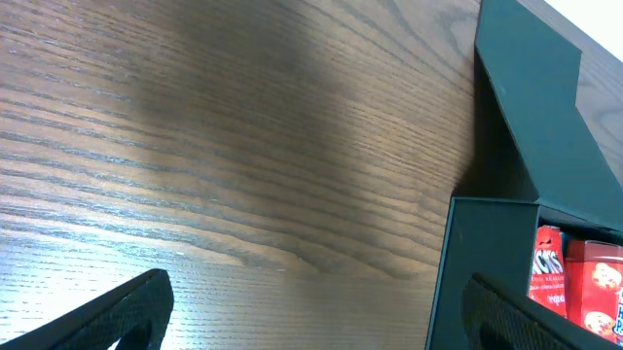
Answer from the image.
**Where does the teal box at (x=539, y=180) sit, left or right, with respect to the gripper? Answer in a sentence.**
The teal box at (x=539, y=180) lies to the gripper's right.

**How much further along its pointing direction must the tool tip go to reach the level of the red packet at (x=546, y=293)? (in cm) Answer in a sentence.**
Depth-wise, along the approach, the red packet at (x=546, y=293) lies in front of the fingers by 14.3 centimetres.

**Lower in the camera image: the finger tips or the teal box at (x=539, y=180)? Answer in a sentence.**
The finger tips are lower in the camera image.

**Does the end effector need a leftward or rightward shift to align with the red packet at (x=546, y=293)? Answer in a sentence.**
The red packet at (x=546, y=293) is positioned to the gripper's right.

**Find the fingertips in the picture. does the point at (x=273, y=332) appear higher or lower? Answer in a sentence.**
The point at (x=273, y=332) is lower in the picture.

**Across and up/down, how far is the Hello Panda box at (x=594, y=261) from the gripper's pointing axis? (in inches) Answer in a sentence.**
The sideways and vertical offset from the gripper's axis to the Hello Panda box at (x=594, y=261) is 10.4 inches right and 5.1 inches down.

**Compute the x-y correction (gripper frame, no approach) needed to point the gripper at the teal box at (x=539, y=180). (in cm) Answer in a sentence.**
The in-plane displacement from the gripper axis to the teal box at (x=539, y=180) amounts to 18.0 centimetres right and 4.1 centimetres down.

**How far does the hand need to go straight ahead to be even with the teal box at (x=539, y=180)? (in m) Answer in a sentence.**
The axial distance from the jaws to the teal box at (x=539, y=180) is 0.151 metres.

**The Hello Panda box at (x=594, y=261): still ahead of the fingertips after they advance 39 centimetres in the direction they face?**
No

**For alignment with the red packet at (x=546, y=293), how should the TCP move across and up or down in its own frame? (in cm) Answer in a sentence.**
In the gripper's own frame, pointing the fingers straight at the red packet at (x=546, y=293) calls for a shift of 21.7 centimetres right and 15.5 centimetres down.

